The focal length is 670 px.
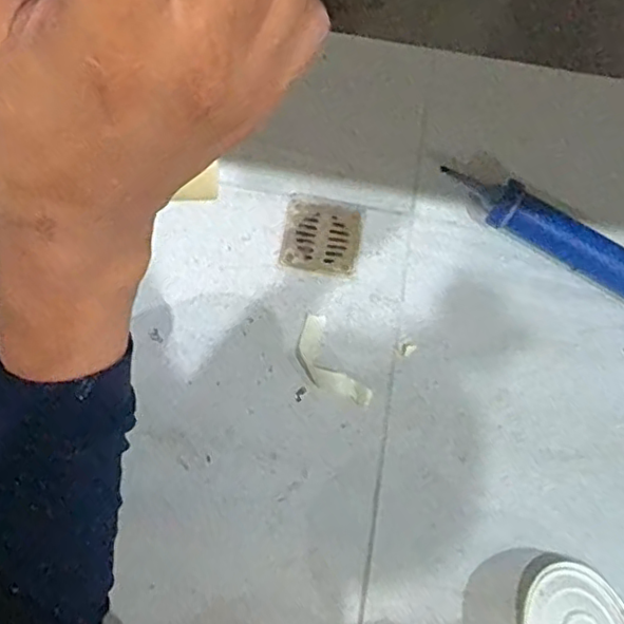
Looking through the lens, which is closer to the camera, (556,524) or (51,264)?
(51,264)

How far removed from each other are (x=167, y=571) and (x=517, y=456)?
42.9 centimetres

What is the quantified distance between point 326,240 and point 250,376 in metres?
0.21

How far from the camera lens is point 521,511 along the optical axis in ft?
2.56

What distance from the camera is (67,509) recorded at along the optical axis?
1.165ft

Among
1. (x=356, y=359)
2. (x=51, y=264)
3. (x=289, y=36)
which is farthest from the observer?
(x=356, y=359)

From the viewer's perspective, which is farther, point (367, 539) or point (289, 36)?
point (367, 539)

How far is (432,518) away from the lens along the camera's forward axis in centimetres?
77.3

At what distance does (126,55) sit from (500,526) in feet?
2.40

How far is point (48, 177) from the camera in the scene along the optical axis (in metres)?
0.20

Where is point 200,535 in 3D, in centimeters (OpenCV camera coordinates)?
(-12.7, 25.4, 75.6)

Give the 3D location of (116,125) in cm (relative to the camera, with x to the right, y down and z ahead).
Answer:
(-5.4, -5.2, 18.2)

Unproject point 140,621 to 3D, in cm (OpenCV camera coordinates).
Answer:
(-18.4, 33.3, 71.7)

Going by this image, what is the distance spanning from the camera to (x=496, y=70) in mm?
942

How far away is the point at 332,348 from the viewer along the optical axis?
83.0cm

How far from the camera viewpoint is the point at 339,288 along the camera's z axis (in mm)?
860

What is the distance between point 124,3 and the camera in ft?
0.53

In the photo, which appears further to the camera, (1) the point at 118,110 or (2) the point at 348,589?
(2) the point at 348,589

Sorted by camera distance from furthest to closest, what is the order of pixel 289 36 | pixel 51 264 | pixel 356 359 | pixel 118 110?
pixel 356 359 > pixel 51 264 > pixel 289 36 > pixel 118 110

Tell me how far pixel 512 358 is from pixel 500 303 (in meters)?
0.07

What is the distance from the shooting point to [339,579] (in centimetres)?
75.1

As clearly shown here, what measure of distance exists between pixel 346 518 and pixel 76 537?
46.8 centimetres

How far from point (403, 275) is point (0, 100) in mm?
719
